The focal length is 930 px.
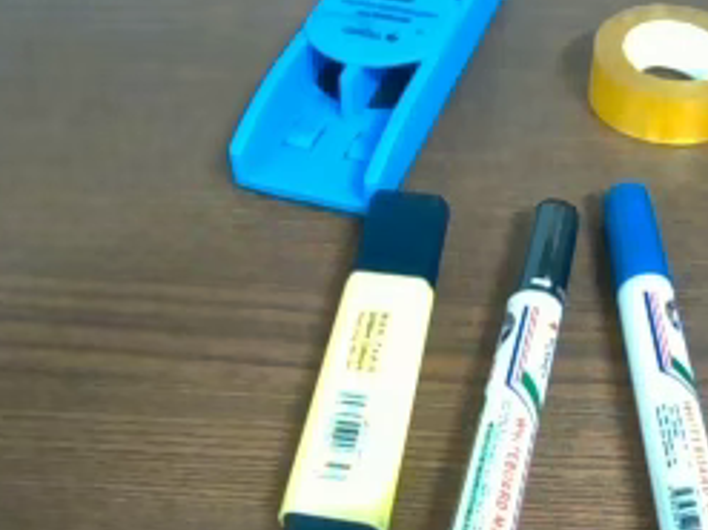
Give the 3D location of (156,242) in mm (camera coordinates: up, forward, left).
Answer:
(7, 301, 64)

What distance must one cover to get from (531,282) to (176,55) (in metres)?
0.185

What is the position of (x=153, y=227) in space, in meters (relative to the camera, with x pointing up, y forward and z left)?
(0.012, 0.306, 0.065)

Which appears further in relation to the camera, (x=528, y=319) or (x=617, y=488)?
(x=528, y=319)

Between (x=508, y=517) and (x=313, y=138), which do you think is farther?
(x=313, y=138)

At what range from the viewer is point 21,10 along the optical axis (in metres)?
0.402

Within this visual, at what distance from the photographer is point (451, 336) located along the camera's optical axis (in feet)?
0.875

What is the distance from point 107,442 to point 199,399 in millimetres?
27

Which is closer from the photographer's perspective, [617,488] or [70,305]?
[617,488]

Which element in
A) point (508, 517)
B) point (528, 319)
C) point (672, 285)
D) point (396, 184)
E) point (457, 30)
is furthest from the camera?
point (457, 30)

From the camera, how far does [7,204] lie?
31.8cm

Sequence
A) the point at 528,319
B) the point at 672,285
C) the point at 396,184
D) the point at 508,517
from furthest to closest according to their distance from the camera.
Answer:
the point at 396,184, the point at 672,285, the point at 528,319, the point at 508,517

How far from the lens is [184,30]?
383 millimetres

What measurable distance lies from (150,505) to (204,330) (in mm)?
58

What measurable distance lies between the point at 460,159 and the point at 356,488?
141 millimetres

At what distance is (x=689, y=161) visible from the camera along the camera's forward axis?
31.1 centimetres

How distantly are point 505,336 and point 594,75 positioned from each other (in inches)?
4.74

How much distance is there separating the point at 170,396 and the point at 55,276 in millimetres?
64

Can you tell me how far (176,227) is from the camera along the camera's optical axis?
0.305m

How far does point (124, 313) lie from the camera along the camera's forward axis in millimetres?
281

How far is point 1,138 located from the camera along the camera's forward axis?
343 millimetres

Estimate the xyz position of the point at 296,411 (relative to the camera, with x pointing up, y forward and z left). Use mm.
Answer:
(-40, 253, 16)

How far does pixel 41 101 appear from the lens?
0.356 metres
